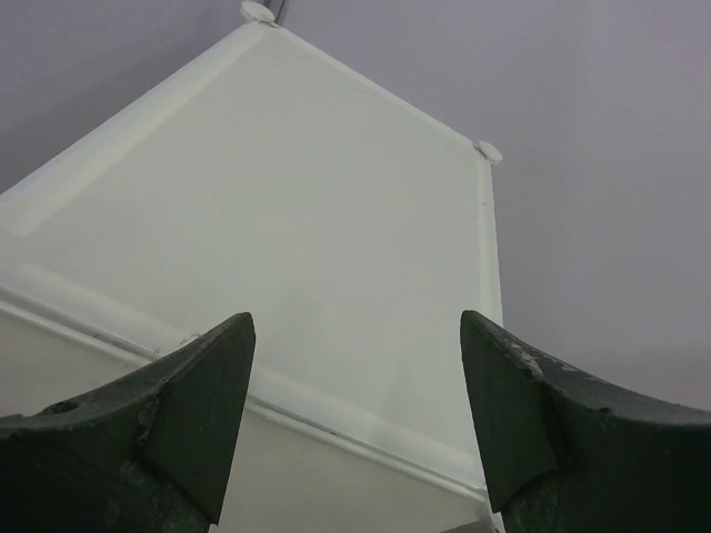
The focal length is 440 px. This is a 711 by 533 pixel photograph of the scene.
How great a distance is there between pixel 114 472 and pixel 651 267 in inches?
27.00

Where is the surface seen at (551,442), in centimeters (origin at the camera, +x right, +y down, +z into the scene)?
(3.4, 3.2, 7.8)

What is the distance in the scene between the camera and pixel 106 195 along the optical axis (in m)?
0.219

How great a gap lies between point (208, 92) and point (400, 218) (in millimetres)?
171

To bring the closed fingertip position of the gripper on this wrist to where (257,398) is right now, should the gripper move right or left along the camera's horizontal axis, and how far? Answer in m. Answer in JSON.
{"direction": "left", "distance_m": 0.046}

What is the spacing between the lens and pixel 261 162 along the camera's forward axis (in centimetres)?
29.5

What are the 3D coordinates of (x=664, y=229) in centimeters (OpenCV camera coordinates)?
(39.4, -4.7, 55.8)

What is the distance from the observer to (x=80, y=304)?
7.19 inches

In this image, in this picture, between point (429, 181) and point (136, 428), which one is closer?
point (136, 428)

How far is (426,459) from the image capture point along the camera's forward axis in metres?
0.222

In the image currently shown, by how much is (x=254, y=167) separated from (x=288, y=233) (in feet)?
0.186

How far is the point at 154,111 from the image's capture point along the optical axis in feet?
0.893

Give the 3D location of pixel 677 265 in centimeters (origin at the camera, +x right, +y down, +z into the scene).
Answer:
(42.5, 0.0, 57.9)

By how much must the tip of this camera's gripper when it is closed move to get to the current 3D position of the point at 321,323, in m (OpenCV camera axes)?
(-0.021, 0.013, 0.094)

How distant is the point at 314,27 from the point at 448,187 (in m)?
0.335

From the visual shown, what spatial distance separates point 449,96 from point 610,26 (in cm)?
19.0

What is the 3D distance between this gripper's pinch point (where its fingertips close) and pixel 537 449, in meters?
0.076

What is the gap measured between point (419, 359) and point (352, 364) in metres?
0.048

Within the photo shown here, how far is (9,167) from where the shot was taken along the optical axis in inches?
15.27

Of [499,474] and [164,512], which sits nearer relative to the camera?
[164,512]

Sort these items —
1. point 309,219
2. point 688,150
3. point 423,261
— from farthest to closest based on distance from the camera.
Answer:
point 688,150
point 423,261
point 309,219

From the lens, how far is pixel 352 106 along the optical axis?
418mm

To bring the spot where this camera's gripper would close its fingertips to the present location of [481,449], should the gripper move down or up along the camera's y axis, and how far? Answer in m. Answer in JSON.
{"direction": "down", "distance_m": 0.033}

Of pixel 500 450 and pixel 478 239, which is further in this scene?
pixel 478 239

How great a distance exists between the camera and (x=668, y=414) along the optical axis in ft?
0.208

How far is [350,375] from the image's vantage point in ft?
0.764

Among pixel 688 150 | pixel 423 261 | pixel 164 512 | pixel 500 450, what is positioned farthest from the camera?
pixel 688 150
